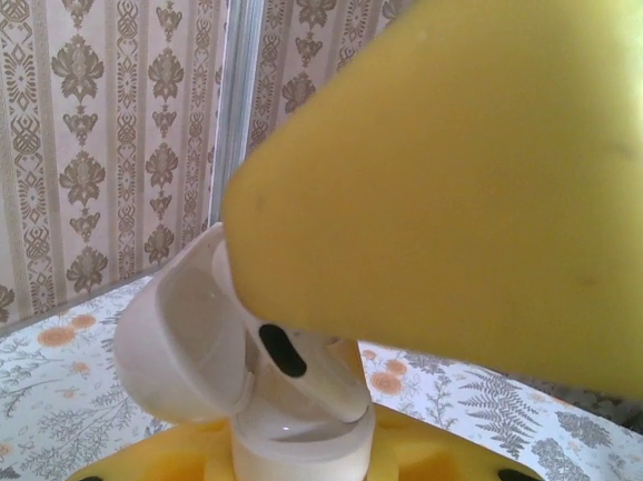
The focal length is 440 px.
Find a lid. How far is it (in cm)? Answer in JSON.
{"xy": [179, 341], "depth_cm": 5.4}
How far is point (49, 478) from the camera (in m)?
0.363
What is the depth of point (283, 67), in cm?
70.0
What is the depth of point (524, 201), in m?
0.026
